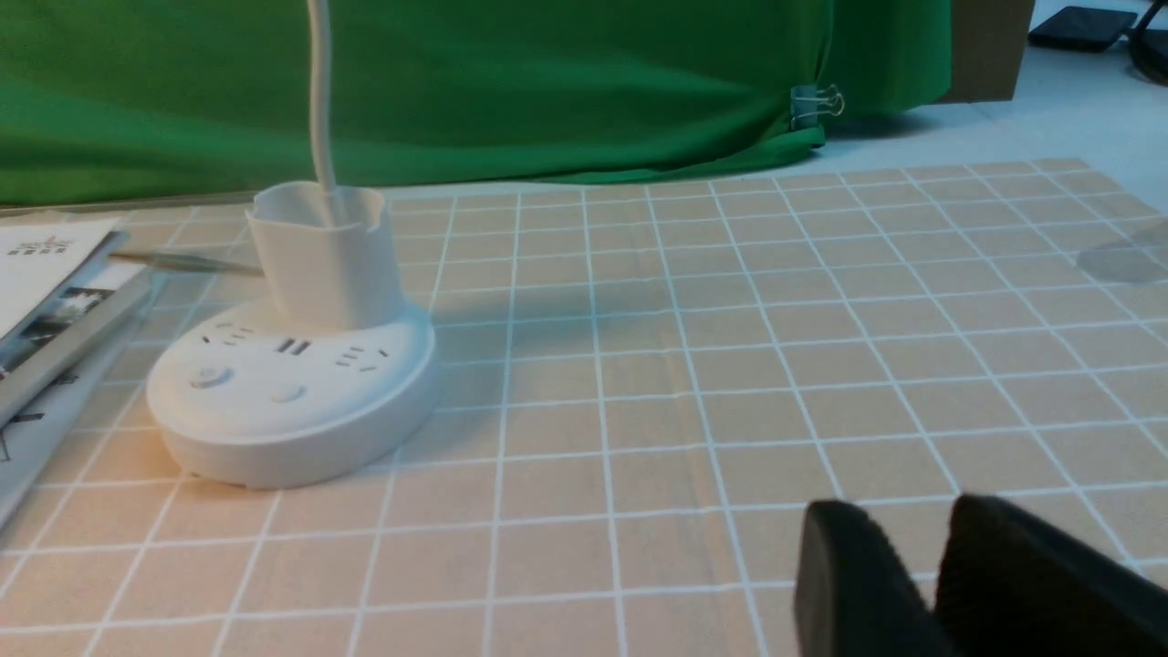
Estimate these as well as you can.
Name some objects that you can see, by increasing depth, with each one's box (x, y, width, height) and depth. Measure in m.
- white round device: [147, 299, 292, 189], 0.371 m
- green cloth: [0, 0, 949, 204], 0.598 m
- brown box: [938, 0, 97, 103], 0.740 m

